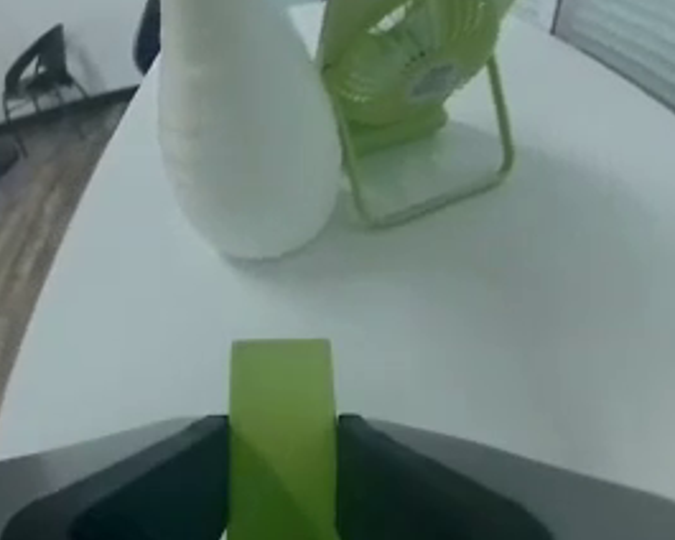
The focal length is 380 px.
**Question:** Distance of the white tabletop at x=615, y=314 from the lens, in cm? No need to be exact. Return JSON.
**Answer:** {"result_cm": 20}

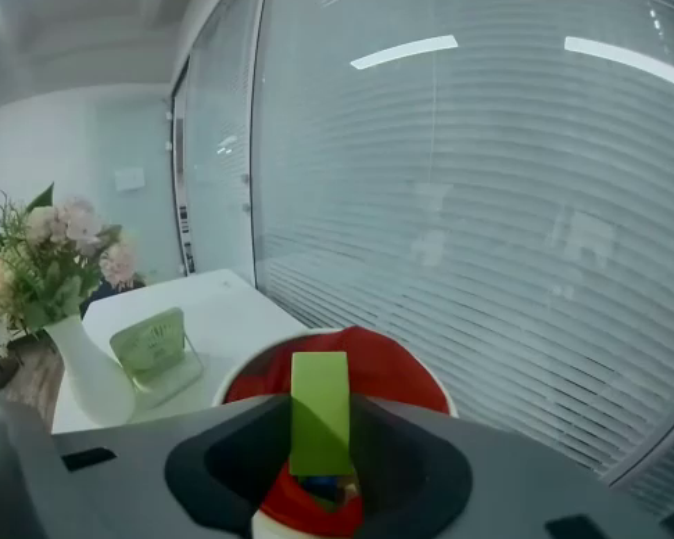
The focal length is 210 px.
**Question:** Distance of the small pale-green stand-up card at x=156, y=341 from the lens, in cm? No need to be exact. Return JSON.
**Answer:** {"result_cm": 26}

